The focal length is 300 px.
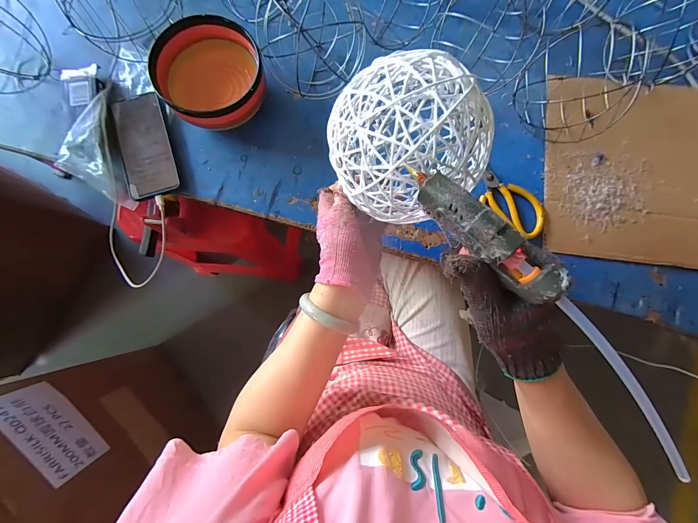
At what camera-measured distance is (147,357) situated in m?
0.94

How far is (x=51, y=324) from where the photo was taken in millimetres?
1066

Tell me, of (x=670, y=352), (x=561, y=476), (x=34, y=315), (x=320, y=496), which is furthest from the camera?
(x=670, y=352)

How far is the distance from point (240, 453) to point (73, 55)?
0.70 meters

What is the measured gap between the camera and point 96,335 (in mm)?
1251

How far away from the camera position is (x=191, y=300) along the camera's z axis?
1.07 m

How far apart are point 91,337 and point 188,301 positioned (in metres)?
0.54

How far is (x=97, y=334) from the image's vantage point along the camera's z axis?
1.26m

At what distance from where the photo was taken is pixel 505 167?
1.566ft

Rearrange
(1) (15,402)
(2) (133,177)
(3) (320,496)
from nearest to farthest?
(3) (320,496) < (2) (133,177) < (1) (15,402)

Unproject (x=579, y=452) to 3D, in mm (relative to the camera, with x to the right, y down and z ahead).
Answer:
(224, 186, 288)

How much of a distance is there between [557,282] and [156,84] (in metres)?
0.54

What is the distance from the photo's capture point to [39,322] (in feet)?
3.36

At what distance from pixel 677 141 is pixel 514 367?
55.8cm

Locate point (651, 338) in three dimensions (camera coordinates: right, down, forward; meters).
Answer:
(1.169, 0.299, 1.144)

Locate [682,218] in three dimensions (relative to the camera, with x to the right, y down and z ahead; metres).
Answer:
(0.511, -0.065, 0.454)

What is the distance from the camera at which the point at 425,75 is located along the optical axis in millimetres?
230

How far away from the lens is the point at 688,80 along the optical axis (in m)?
0.51

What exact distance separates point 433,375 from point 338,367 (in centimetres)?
15.0

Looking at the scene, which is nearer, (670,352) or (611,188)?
(611,188)

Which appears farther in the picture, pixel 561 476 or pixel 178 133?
pixel 178 133

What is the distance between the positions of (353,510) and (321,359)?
5.57 inches

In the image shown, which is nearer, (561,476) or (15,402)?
(561,476)
